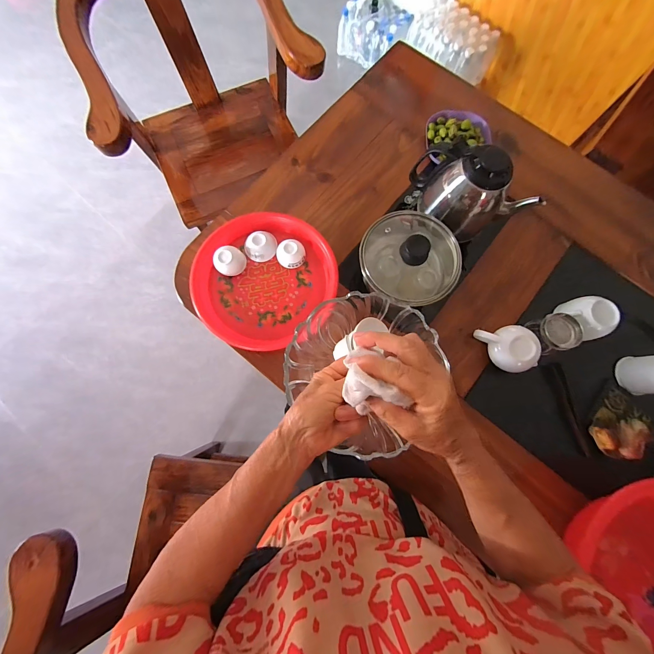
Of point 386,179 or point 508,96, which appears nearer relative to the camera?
point 386,179

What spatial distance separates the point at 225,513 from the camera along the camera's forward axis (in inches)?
10.70

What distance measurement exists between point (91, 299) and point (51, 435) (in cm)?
56.8

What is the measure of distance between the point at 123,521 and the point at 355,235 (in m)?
1.286

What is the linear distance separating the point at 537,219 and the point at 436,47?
1.092 metres

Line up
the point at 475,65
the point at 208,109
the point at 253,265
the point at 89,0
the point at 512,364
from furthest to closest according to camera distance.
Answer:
the point at 475,65
the point at 208,109
the point at 89,0
the point at 253,265
the point at 512,364

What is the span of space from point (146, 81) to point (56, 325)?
1333mm

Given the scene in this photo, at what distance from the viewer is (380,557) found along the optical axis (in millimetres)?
293

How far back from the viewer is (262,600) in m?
0.262

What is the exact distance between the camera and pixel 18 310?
1.279 m

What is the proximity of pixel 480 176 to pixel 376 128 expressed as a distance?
298 mm

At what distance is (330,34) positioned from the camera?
5.423ft

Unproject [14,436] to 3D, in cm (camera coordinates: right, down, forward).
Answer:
(-125.3, 43.9, 118.6)

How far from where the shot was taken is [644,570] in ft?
1.463

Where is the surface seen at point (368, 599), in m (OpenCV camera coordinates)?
(0.035, 0.227, 0.247)

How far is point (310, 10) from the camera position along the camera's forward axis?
1627mm

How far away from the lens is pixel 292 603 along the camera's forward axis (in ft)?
0.782

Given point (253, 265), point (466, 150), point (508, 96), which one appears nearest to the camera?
point (466, 150)

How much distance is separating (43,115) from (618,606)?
2.329 meters

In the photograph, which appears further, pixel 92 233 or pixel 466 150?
pixel 92 233

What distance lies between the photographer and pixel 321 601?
0.786 feet

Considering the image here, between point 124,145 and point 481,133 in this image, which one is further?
point 124,145

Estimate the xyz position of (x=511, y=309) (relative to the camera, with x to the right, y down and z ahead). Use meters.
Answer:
(0.340, -0.033, 0.546)
